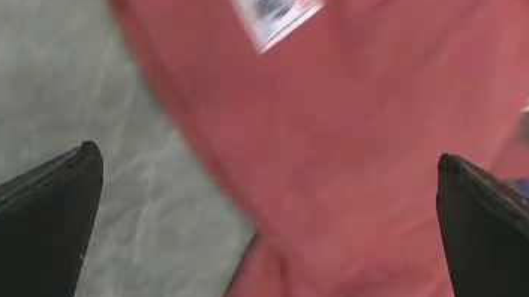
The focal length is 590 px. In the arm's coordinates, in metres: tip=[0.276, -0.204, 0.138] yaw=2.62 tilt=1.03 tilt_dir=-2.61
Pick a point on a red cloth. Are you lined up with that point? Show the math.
Red cloth: at (324, 131)
Going straight down, the gripper lands at: (86, 123)
Gap right in the image: about 0.109 m
Gap up in the image: about -0.007 m
Image right, in the arm's axes = (cos(yaw), sin(yaw)) = (cos(2.62), sin(2.62)) = (-0.867, 0.498)
Image up, in the arm's axes = (-sin(yaw), cos(yaw)) = (-0.498, -0.867)
Move = gap right * image right + gap up * image up = 0.109 * (-0.867, 0.498) + (-0.007) * (-0.498, -0.867) = (-0.091, 0.060) m
New position = tip + move = (0.276, -0.204) + (-0.091, 0.060) = (0.185, -0.144) m
Distance to move = sqrt((-0.091)^2 + 0.060^2) = 0.109 m
Lined up (within 0.02 m)? 0.109 >= 0.02, so no
